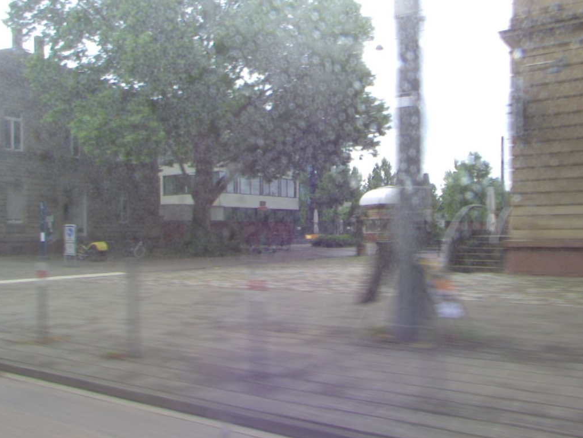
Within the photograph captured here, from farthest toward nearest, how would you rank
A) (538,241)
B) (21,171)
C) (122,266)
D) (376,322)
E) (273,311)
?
(21,171)
(122,266)
(538,241)
(273,311)
(376,322)

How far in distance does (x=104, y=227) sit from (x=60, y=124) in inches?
260

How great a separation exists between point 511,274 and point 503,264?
76cm

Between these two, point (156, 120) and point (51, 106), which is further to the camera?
point (51, 106)

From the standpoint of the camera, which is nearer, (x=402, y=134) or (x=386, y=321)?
(x=402, y=134)

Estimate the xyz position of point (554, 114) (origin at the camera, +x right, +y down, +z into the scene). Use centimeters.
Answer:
(635, -243, 1336)

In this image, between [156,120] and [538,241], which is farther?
[156,120]

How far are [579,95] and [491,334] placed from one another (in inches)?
331

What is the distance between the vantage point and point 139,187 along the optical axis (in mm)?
38298

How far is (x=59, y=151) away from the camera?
111 ft

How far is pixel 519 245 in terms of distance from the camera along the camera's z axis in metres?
13.7

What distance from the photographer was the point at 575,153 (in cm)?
1309

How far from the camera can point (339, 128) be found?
31.7 m

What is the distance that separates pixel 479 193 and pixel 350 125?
2155 cm

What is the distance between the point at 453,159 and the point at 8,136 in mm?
35418

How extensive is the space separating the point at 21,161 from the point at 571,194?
28695 mm

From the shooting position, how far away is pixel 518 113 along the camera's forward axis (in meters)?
12.7

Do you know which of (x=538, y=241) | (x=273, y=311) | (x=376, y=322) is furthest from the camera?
(x=538, y=241)

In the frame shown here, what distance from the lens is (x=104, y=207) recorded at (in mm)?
36129

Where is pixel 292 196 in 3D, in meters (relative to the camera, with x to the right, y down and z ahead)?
(0.22, -3.03, 78.29)

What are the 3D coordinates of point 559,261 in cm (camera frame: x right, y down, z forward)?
(642, 97, 1321)

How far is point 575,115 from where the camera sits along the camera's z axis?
13.0 m

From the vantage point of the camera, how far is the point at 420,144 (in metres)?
6.75
